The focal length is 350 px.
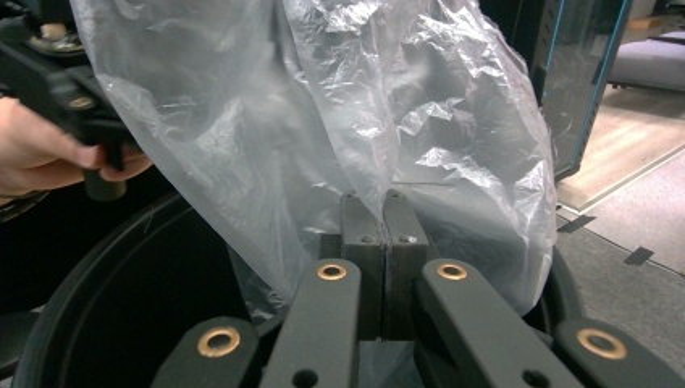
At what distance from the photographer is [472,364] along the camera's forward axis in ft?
0.172

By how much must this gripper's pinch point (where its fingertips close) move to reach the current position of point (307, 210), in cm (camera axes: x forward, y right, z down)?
(0.8, -2.0, -0.1)

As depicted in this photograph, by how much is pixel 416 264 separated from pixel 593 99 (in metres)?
2.060

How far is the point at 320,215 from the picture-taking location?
120mm

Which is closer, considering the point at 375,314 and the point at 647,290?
the point at 375,314

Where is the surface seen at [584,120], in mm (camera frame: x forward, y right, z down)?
(1729, 1203, -363)

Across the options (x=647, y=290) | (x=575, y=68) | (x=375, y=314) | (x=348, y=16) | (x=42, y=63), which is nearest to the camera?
(x=375, y=314)

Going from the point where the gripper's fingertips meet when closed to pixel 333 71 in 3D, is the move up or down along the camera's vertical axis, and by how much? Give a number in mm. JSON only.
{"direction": "up", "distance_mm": 43}

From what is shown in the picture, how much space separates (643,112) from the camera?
8.572ft

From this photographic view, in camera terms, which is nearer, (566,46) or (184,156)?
(184,156)

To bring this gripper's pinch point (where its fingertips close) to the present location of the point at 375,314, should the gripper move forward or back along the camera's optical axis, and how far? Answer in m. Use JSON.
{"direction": "back", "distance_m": 0.028}

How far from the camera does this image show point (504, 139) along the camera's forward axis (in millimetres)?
115

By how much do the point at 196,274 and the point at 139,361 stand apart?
66mm

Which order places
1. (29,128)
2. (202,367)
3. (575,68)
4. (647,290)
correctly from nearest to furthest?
(202,367) → (29,128) → (647,290) → (575,68)

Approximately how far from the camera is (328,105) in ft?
0.343

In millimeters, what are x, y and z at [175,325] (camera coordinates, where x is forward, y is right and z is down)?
(245, -116, 93)

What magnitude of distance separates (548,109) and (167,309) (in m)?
1.698

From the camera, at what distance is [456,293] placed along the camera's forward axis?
0.066 meters

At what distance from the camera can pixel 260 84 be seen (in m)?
0.120

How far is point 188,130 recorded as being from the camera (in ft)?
0.410

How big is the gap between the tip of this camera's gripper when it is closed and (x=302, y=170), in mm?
27

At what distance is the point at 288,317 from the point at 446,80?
0.099 m

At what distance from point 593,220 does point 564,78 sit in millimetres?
668

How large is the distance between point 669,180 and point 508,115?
7.963 ft

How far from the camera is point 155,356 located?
225 mm

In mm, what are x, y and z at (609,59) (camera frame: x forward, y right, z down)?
(1594, 1227, -616)

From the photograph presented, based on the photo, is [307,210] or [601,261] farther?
[601,261]
